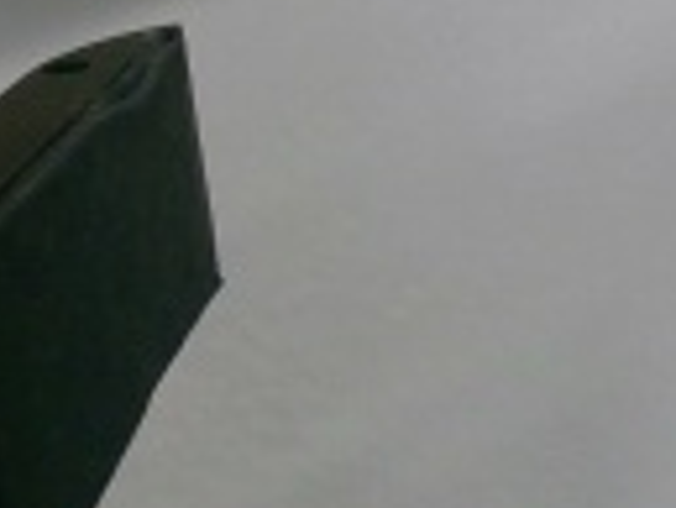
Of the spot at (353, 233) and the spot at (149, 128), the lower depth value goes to the spot at (149, 128).
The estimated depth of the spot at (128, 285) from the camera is 9.5 cm.
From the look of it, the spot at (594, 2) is 19.1 cm from the camera.
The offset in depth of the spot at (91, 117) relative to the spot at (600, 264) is -8.5 cm.
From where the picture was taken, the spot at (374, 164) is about 18.3 cm away.
